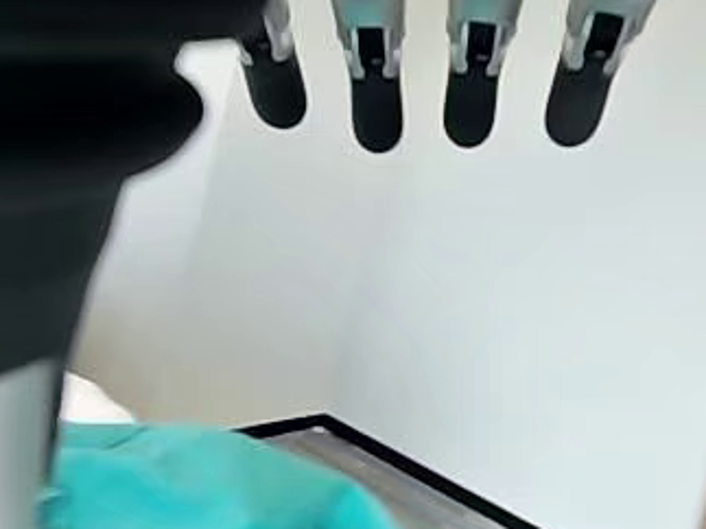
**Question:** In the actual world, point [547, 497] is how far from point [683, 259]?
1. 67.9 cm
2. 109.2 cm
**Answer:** 1.

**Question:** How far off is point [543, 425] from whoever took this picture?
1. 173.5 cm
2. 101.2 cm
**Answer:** 1.

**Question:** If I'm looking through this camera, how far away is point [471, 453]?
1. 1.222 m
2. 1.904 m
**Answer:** 2.

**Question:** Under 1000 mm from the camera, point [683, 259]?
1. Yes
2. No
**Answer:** 2.

